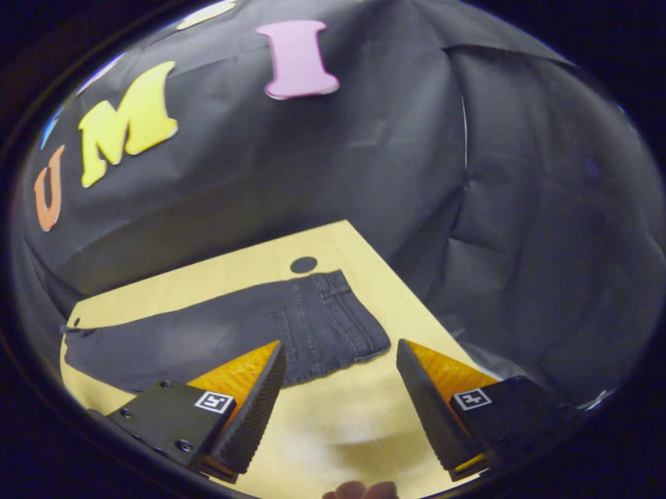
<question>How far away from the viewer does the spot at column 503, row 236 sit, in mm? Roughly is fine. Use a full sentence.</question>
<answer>The camera sees the spot at column 503, row 236 at a depth of 569 mm.</answer>
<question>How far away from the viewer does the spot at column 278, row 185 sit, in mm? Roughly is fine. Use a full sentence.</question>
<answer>The spot at column 278, row 185 appears at a camera distance of 493 mm.</answer>
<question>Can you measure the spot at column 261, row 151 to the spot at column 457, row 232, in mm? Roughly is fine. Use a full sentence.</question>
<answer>The actual distance between the spot at column 261, row 151 and the spot at column 457, row 232 is close to 687 mm.</answer>
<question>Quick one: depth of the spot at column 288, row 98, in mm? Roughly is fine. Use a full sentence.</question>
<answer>In this image, the depth of the spot at column 288, row 98 is roughly 373 mm.</answer>
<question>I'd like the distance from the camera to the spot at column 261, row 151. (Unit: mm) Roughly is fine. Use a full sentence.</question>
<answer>In this image, the depth of the spot at column 261, row 151 is roughly 431 mm.</answer>
